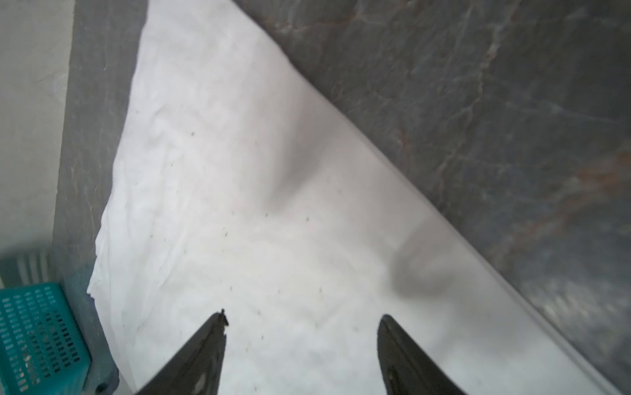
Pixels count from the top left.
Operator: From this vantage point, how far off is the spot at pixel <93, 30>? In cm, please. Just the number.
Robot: 22.0
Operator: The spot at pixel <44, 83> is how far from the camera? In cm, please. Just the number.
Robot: 29.0
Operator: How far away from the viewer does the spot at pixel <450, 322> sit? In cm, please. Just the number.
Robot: 9.8
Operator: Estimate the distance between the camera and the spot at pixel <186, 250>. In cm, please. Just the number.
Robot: 19.3
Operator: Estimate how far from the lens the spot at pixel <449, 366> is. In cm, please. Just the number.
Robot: 10.1
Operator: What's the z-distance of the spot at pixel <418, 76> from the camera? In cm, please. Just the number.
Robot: 8.9
